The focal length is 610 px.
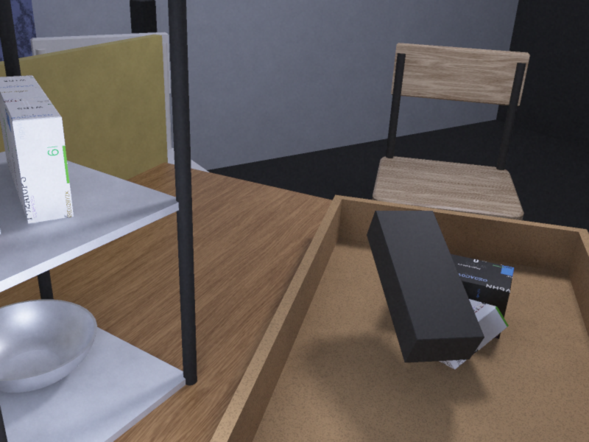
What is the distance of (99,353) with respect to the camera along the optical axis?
2.372 feet

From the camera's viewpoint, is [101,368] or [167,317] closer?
[101,368]

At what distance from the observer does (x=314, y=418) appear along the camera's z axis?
65.0cm

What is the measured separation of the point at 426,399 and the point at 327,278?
0.917 ft

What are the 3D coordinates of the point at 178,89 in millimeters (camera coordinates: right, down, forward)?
(-105, -119, 549)

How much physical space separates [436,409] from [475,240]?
38.6cm

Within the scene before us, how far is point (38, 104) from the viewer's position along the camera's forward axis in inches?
21.57

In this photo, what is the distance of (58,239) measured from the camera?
0.52 metres

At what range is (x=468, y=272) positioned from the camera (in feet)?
2.64

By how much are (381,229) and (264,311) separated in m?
0.21

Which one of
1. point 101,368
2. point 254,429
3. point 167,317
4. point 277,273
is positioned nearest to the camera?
point 254,429

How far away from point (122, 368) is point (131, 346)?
1.64 inches

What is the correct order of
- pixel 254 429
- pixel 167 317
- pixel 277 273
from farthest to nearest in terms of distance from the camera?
pixel 277 273 → pixel 167 317 → pixel 254 429

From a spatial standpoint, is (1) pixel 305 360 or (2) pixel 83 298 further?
(2) pixel 83 298

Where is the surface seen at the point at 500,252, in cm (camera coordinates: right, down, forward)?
(33.4, 5.1, 98.4)

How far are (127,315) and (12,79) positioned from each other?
33.6 cm

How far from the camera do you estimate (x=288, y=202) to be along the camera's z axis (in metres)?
1.18

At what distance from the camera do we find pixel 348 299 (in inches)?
34.14

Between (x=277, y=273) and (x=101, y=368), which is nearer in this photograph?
(x=101, y=368)

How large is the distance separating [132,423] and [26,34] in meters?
2.17

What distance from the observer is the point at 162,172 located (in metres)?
1.29

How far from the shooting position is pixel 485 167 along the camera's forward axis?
209.5 cm

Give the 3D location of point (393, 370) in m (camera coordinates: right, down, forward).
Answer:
(0.119, 0.180, 0.727)
